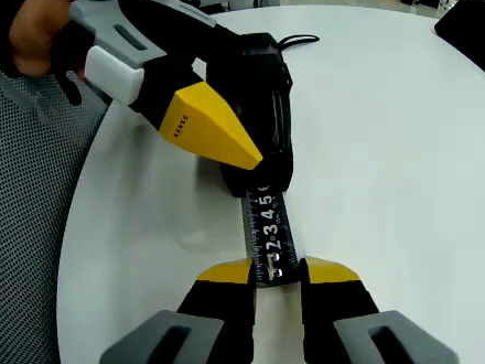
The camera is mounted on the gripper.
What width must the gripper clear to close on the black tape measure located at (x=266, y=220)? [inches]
1
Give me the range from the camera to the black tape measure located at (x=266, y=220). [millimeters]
132
